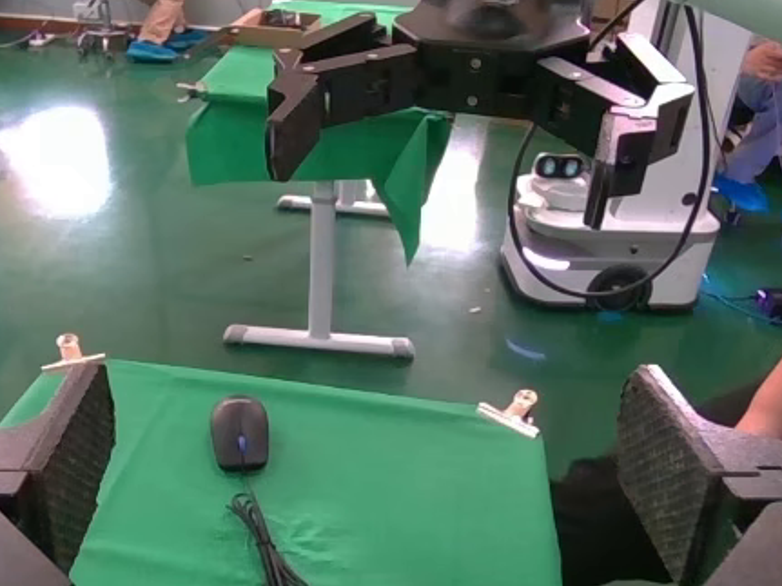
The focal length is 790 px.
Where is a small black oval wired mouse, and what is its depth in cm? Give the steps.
Position in the image: (242, 436)
Edge pixels: (211, 435), (269, 435)
Apparent span = 269 − 211 = 58 px
Physical span ≈ 5.9 cm
Distance from the camera = focal length × physical span ÷ apparent span = 790 × 5.9 ÷ 58 = 80.4 cm
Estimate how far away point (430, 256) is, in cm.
291.7
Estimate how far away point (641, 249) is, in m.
2.56
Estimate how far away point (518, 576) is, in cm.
70.8
